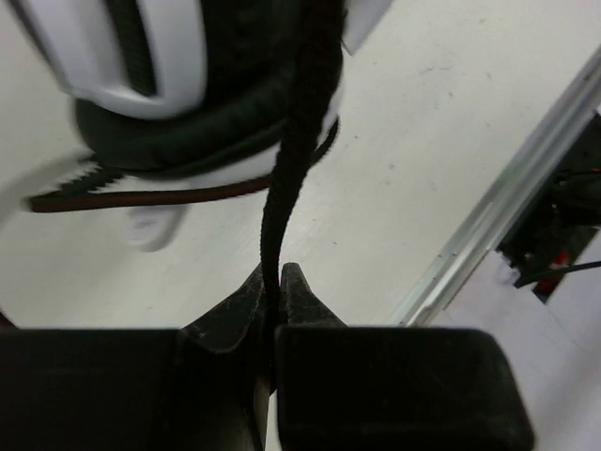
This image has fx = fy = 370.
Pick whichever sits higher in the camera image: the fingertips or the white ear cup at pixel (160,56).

the white ear cup at pixel (160,56)

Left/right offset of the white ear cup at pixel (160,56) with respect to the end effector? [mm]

left by 28

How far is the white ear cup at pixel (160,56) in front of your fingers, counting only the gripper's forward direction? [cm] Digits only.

0.8

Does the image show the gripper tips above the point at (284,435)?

yes

